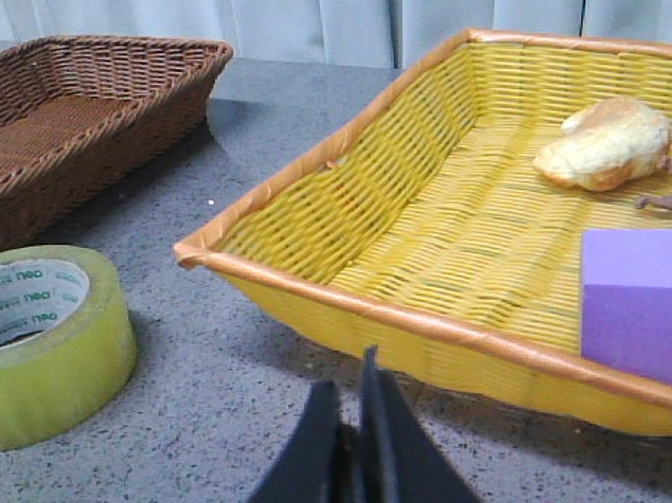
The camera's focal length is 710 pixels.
Relative to the camera, the bread roll located at column 603, row 144 sits at a depth of 47 centimetres.
Measured from the camera, the closer of the purple block located at column 658, row 307 and the spot at column 0, row 296 is the purple block located at column 658, row 307.
The direct distance between the spot at column 59, row 195 and the purple block located at column 658, row 307 works out to 40 centimetres.
The spot at column 506, row 310 lies at roughly 39 centimetres from the camera.
